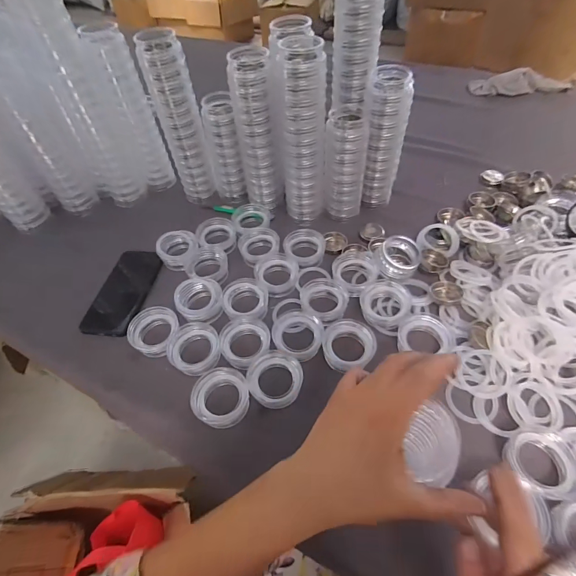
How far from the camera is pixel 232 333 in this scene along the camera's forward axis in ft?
1.56

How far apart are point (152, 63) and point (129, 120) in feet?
0.47

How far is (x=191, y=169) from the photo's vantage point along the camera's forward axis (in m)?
0.65

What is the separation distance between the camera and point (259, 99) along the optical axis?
51.5cm

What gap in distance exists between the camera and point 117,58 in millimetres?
563

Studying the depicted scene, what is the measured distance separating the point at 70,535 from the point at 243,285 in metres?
0.70

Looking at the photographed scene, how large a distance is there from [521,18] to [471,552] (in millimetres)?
2010

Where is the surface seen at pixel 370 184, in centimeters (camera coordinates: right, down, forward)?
(15.2, -19.2, 63.0)

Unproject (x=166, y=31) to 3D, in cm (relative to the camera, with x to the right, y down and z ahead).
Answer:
(-17.8, -37.7, 50.2)

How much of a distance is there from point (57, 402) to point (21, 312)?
2.125ft

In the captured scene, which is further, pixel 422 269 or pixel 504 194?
pixel 504 194

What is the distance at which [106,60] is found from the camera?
55.5cm

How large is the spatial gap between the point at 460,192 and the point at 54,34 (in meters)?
0.71

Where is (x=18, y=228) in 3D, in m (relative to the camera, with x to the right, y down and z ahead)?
(-0.518, -0.115, 0.657)

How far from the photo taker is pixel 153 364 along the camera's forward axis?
47.3 centimetres

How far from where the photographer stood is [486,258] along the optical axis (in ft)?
1.72

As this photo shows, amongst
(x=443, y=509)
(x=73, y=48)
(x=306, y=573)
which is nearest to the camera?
(x=443, y=509)

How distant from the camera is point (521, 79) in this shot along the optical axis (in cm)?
87.9

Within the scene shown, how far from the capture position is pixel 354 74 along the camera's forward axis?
53.3 centimetres

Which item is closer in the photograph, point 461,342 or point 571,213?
point 461,342

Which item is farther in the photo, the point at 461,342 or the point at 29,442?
the point at 29,442

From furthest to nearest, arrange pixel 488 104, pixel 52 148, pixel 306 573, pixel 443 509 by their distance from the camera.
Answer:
pixel 488 104
pixel 52 148
pixel 306 573
pixel 443 509

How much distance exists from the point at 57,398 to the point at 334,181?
46.89 inches
